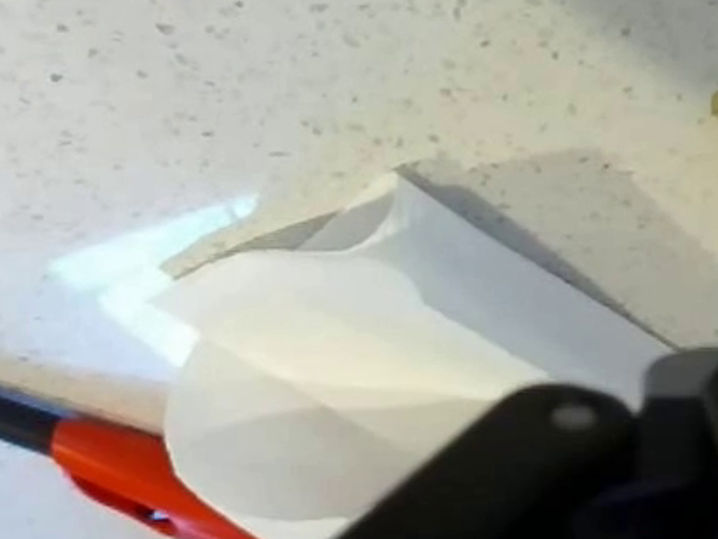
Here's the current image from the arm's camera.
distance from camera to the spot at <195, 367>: 18.7 inches
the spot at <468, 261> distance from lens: 15.3 inches
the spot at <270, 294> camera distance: 16.7 inches
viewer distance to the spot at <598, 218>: 15.6 inches
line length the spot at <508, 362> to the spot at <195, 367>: 5.7 inches
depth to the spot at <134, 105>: 15.4 inches
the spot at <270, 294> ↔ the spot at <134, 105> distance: 2.9 inches
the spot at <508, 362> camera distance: 14.4 inches
